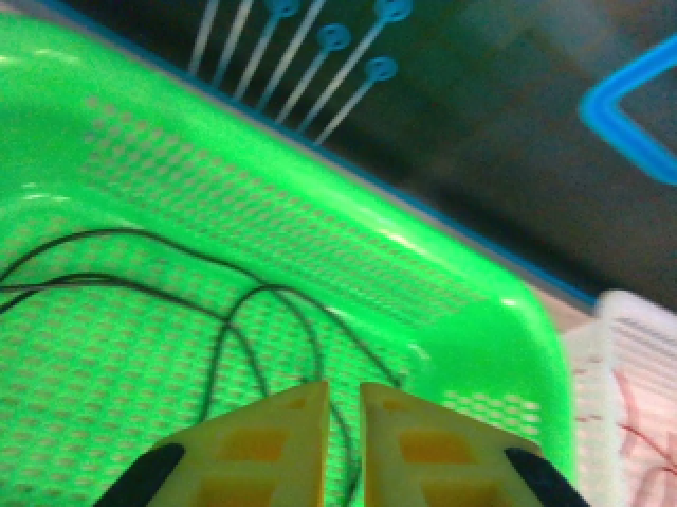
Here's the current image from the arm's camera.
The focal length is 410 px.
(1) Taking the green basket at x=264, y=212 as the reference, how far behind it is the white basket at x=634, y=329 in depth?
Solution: It's 11.1 centimeters farther away.
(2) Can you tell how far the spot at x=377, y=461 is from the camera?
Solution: 6.1 centimeters or so.
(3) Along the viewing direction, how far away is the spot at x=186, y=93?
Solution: Approximately 18.4 centimeters.
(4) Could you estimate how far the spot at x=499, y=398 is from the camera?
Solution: Roughly 27.4 centimeters.
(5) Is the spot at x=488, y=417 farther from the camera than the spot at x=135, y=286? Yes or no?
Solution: Yes
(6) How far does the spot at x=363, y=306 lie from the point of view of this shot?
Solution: 29.6 centimeters or so.
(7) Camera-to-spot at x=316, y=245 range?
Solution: Around 24.6 centimeters.
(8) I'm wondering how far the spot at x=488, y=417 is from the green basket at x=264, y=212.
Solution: It's about 20.0 centimeters.
